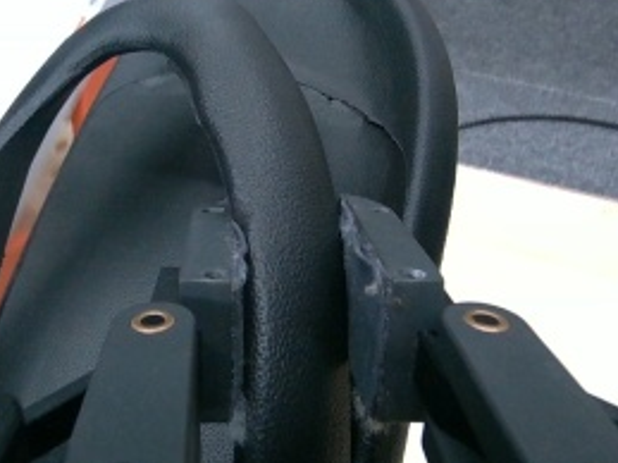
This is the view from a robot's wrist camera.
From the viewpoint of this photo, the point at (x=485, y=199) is 0.347 m away.
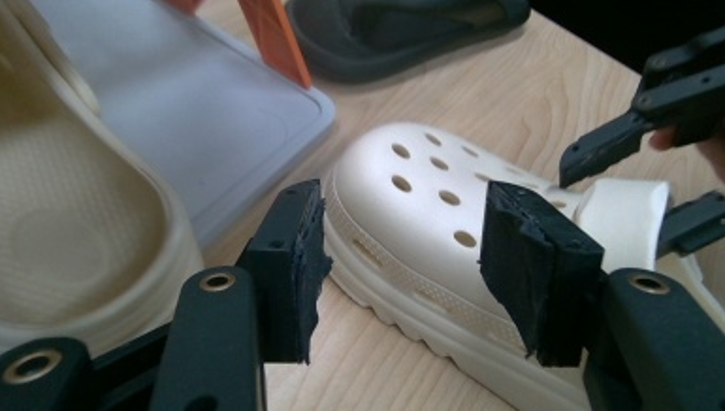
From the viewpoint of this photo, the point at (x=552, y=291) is 0.074 m away.
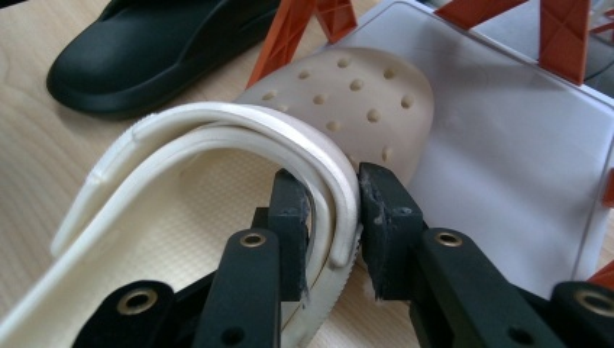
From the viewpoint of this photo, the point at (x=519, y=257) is 0.187 m away.
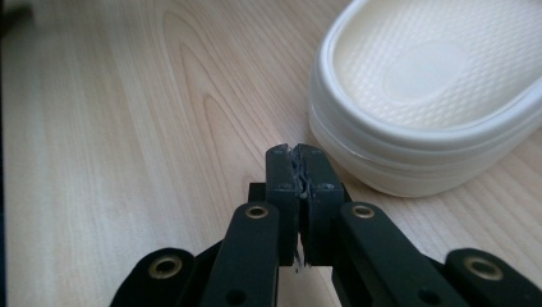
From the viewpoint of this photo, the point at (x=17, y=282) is 0.135 m away.
